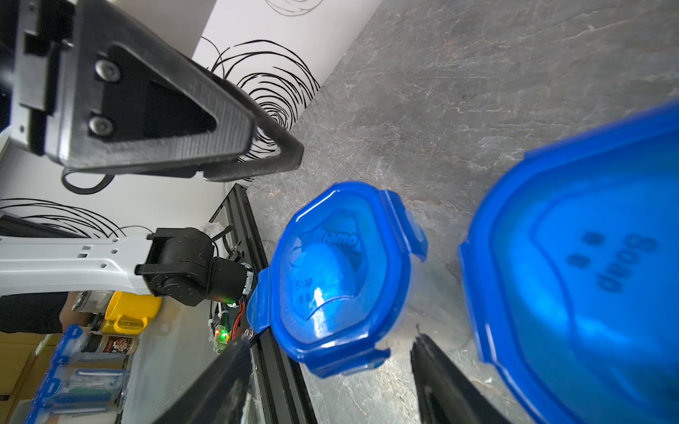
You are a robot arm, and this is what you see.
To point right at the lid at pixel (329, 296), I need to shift 0.2 cm to the left and 0.6 cm up.
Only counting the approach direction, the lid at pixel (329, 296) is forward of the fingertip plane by 1.9 cm.
